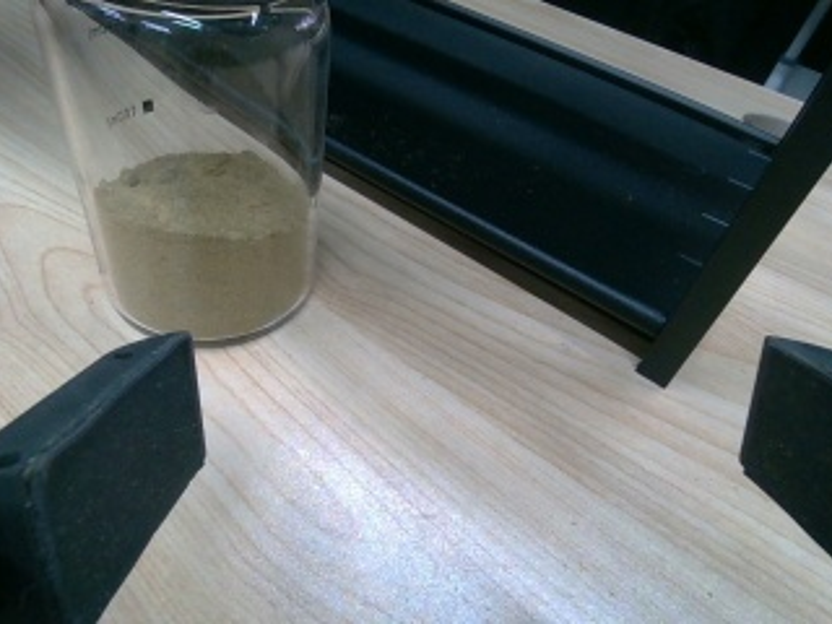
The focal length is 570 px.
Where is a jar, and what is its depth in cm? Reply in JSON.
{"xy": [188, 81], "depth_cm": 11.2}
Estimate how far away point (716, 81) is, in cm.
33.7
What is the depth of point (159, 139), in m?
0.118
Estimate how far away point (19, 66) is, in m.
0.247
